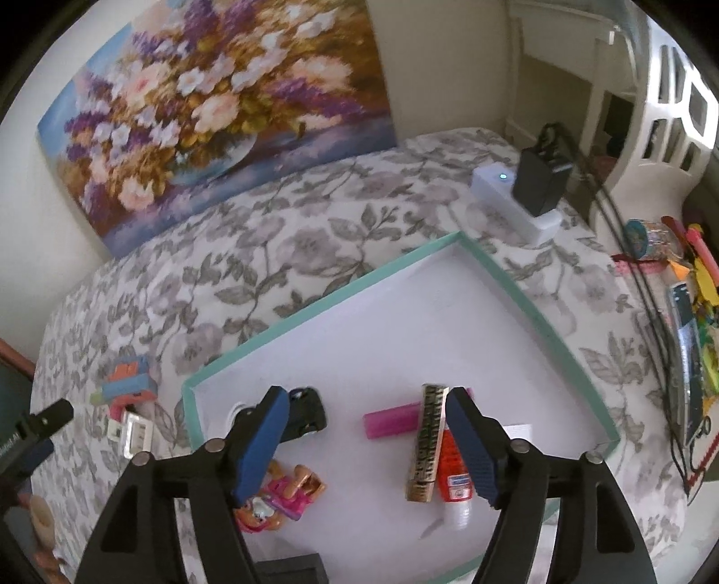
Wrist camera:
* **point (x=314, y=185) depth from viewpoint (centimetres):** 35
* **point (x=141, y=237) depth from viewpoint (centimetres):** 38
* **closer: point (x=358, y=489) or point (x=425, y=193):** point (x=358, y=489)
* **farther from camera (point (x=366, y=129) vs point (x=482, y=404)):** point (x=366, y=129)
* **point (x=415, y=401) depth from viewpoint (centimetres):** 20
